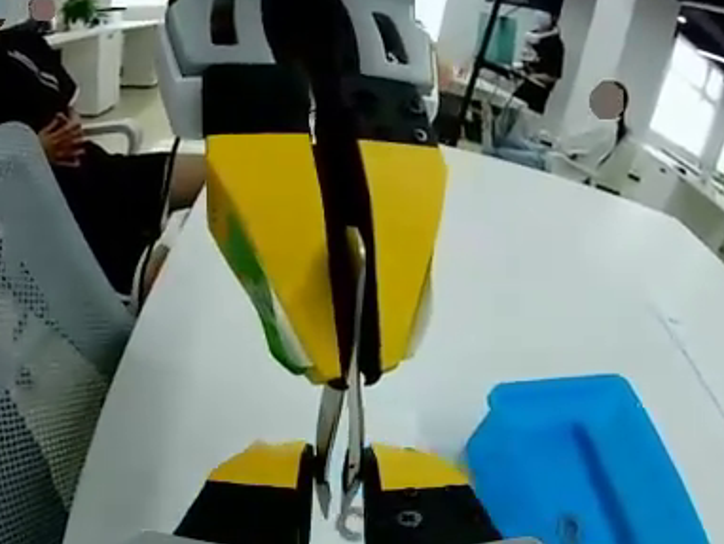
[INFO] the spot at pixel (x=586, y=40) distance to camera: 345.8 cm.
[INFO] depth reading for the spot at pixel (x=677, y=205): 228.5 cm.
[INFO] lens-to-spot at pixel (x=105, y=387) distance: 22.6 cm.
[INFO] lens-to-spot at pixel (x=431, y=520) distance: 7.0 cm.
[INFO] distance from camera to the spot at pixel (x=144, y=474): 16.7 cm.
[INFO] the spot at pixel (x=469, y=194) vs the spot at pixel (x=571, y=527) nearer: The spot at pixel (x=571, y=527).
